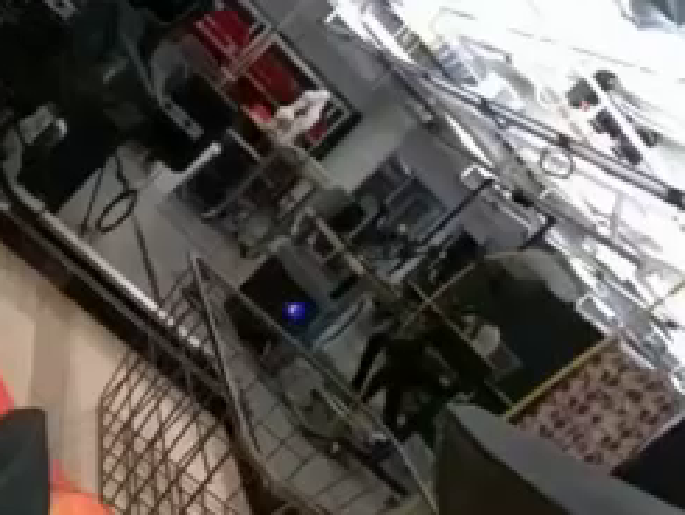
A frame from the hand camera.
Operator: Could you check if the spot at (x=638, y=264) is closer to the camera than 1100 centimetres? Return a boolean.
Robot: True
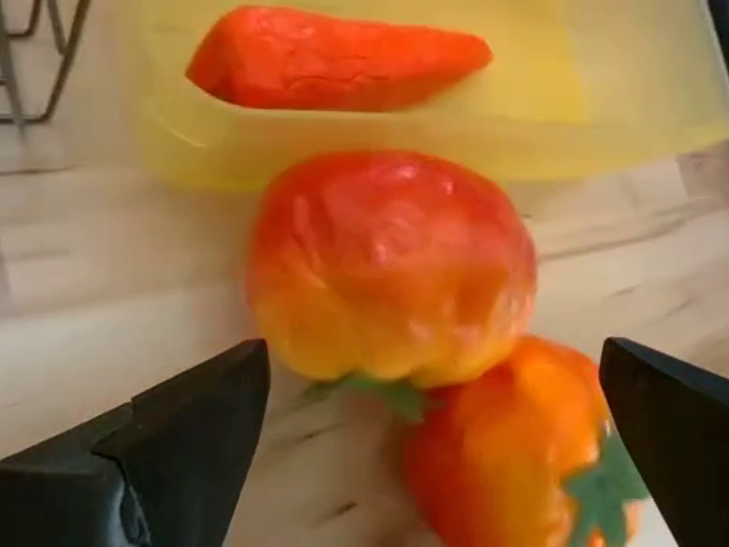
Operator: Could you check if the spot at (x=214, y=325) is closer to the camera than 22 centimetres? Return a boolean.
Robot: True
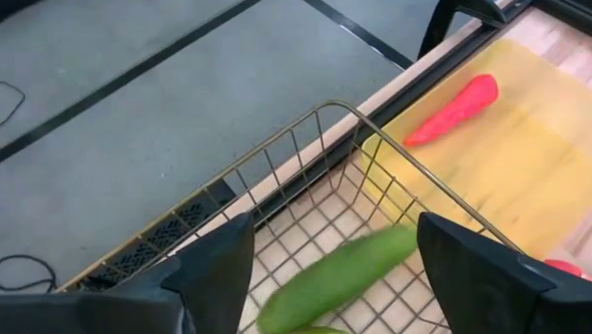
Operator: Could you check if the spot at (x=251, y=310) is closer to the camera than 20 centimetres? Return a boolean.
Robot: False
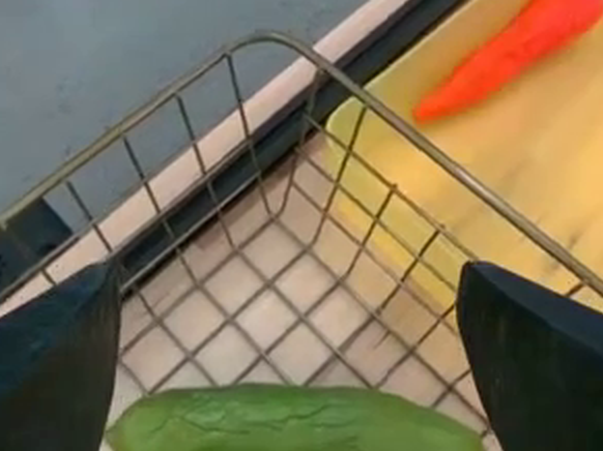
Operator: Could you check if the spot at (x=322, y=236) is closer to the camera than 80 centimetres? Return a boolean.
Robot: True
